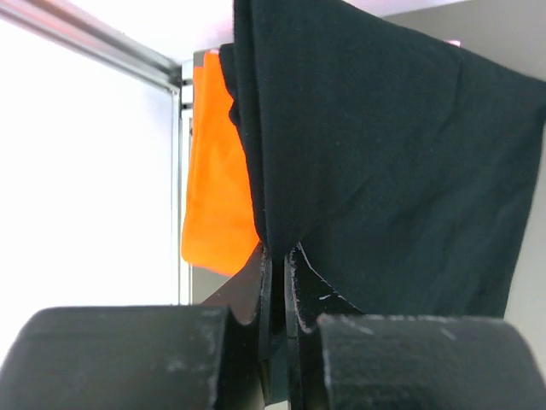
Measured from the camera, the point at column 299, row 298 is 83 millimeters away.
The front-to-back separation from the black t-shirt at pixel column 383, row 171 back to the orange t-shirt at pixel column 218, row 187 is 83 millimeters.
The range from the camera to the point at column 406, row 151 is 234 millimeters.
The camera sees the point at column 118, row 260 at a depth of 374 millimeters.
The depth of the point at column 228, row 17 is 322 millimeters.
